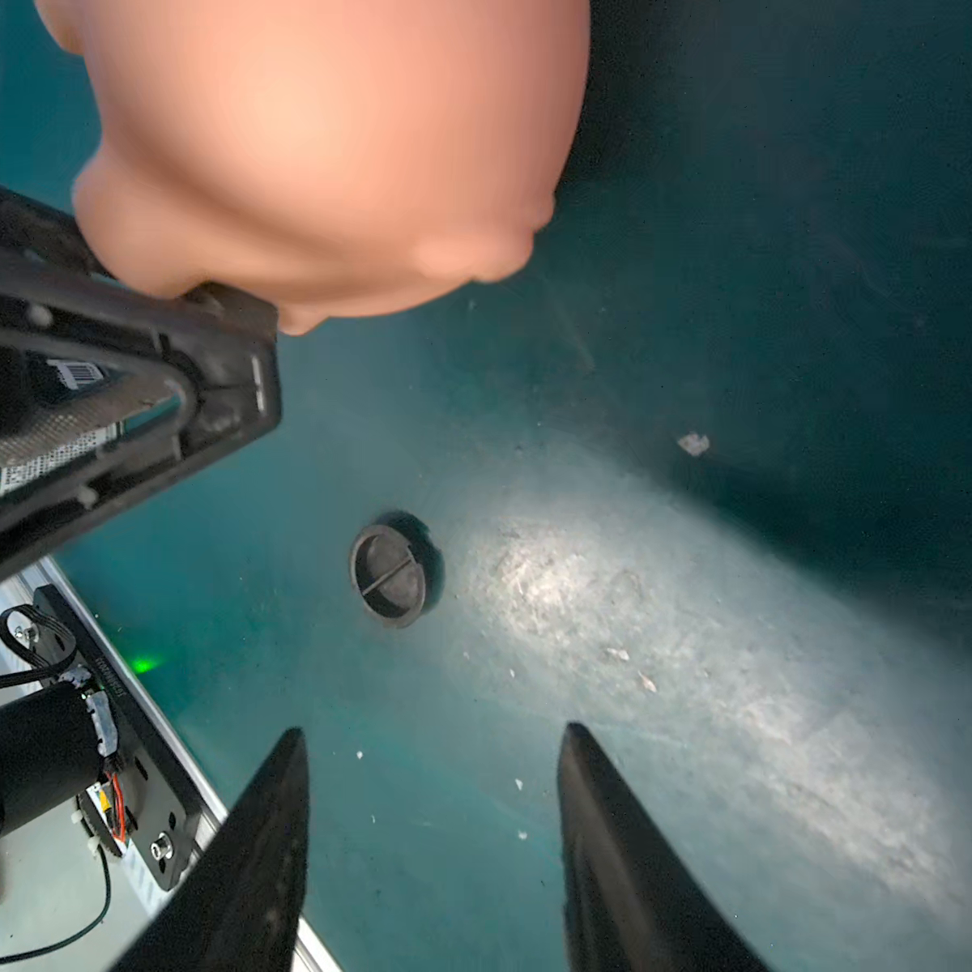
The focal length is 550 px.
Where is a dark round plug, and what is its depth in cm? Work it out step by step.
Location: (392, 576)
Opposite edges: (370, 526), (420, 614)
Apparent span = √((420 - 370)² + (614 - 526)²) = 101 px
True span ≈ 3.4 cm
Distance from the camera = focal length × true span / apparent span = 550 × 3.4 / 101 = 18.5 cm
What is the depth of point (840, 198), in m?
0.118
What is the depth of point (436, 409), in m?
0.184
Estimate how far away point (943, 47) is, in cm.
10.6
